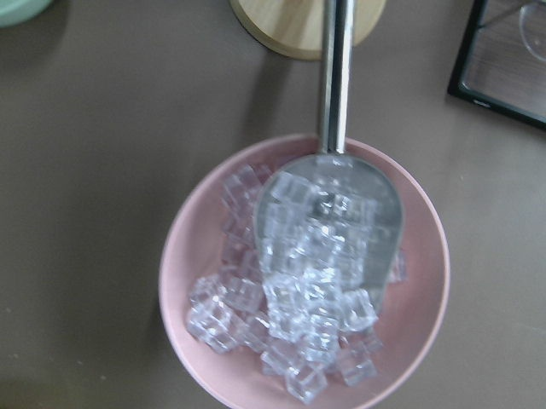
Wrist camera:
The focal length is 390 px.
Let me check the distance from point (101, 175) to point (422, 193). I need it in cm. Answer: 25.8 centimeters
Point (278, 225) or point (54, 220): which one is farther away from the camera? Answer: Point (54, 220)
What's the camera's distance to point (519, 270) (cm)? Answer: 39.7 centimeters
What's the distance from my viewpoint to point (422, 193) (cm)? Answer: 27.8 centimeters
